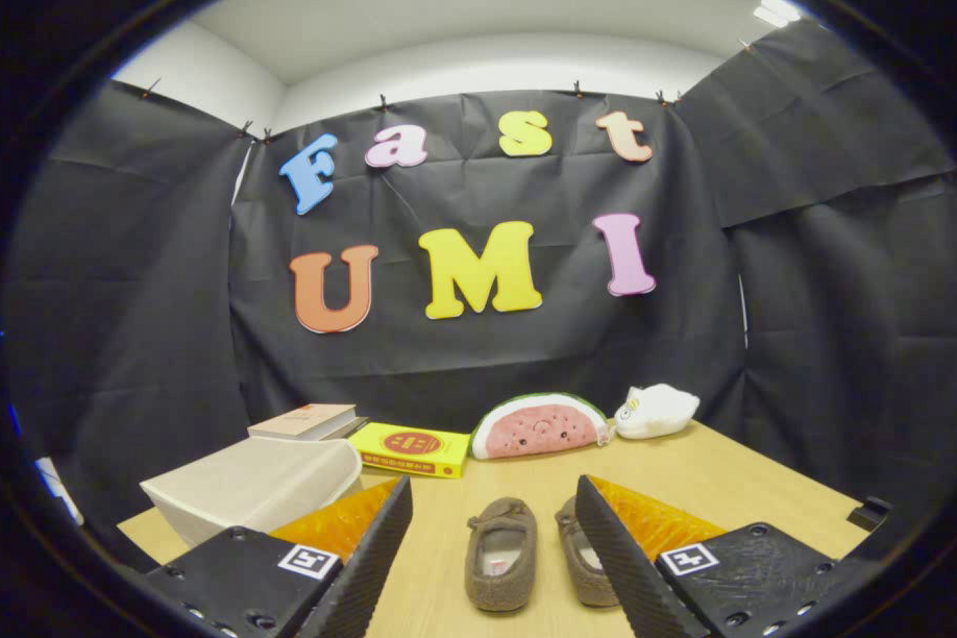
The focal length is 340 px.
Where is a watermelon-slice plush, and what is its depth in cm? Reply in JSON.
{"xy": [539, 428], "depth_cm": 67.9}
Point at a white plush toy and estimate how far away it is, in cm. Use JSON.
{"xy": [656, 411], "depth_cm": 66.7}
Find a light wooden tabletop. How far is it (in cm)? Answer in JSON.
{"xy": [744, 481], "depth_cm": 40.1}
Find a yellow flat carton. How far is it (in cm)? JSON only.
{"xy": [411, 449], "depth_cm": 62.8}
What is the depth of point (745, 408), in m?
0.92
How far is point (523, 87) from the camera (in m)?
1.07
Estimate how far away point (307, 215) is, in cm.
105.6
